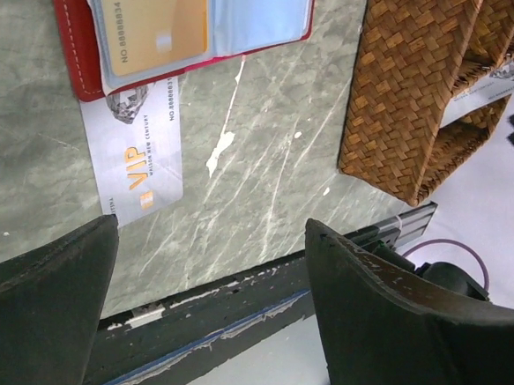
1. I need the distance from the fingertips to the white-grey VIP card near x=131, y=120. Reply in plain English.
About 8.0cm straight-line.
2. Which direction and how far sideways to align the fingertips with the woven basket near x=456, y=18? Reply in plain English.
15.3cm right, roughly.
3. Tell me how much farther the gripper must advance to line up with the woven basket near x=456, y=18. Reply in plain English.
15.4cm.
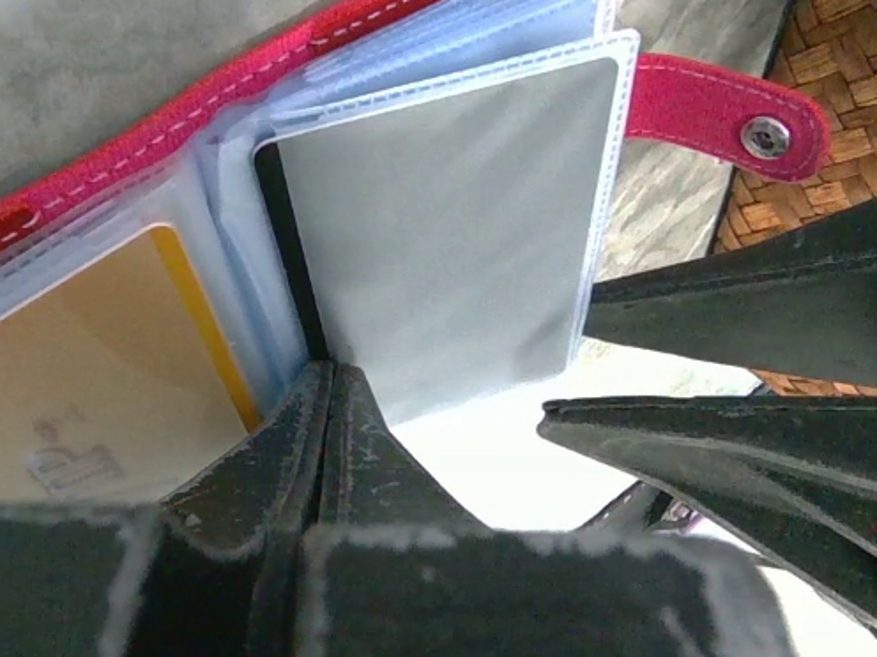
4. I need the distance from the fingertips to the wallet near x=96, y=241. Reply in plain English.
About 6.7cm straight-line.
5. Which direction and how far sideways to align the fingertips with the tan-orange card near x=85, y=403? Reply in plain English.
3.1cm left, roughly.
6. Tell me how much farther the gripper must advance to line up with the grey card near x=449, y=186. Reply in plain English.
0.7cm.
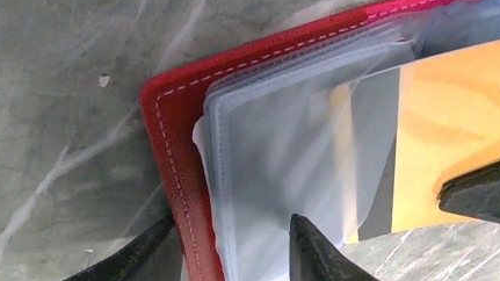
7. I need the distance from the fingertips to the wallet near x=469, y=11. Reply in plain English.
About 8.7cm straight-line.
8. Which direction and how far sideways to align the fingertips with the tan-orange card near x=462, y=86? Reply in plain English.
6.2cm right, roughly.
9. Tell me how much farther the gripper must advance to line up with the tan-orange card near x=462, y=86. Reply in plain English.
2.0cm.
